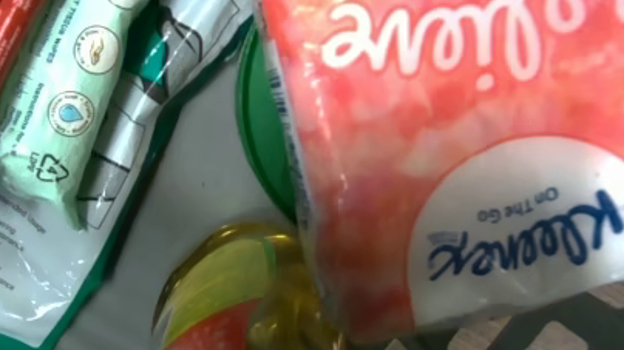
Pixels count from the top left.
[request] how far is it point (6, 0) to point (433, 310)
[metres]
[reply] Approx. 0.118m
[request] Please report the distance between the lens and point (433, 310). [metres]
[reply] Approx. 0.076m
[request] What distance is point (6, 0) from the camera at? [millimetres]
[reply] Approx. 115mm
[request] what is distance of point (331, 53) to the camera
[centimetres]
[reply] Approx. 6.7cm
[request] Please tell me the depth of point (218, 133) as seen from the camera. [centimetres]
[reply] Approx. 17.6cm
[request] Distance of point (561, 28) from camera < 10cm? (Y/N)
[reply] Y
